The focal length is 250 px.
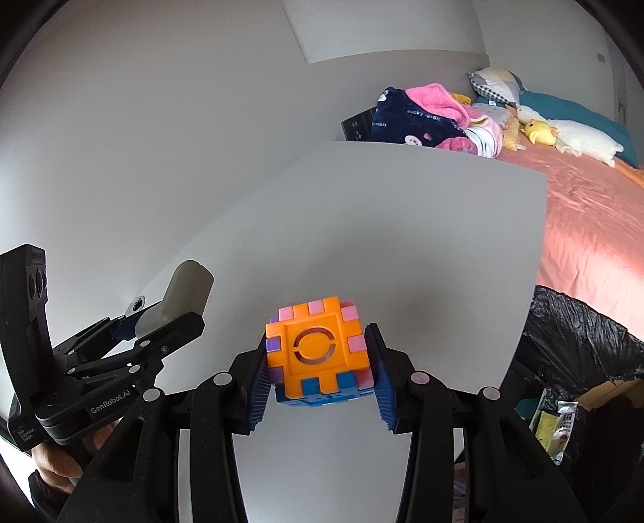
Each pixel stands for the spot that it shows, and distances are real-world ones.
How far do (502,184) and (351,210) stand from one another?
0.759 ft

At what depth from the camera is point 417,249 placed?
0.247 metres

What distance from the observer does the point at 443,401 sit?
0.061 metres

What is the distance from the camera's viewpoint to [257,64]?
1.179 feet

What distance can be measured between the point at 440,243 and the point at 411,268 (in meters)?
0.048

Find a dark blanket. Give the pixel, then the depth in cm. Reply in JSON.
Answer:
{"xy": [402, 120], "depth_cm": 51.3}

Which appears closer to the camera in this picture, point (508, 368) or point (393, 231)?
point (508, 368)

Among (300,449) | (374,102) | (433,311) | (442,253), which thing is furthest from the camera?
(374,102)

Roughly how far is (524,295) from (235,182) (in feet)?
1.624

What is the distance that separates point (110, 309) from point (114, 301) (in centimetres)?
1.9

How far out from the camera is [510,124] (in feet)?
2.889

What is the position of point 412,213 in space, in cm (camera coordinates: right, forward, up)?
(11.3, 28.9, 7.2)

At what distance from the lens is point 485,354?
154mm

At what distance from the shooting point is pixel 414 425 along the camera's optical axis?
6.1 centimetres

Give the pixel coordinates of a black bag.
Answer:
(580, 345)

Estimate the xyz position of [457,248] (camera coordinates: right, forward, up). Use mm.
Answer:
(140, 230, 23)

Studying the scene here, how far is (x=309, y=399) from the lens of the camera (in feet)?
0.290

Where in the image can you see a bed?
[595,225]

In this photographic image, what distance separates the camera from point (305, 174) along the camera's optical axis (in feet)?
1.531

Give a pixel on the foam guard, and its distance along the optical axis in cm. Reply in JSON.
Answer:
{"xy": [185, 293], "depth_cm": 15.7}

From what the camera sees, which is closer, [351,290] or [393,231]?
[351,290]
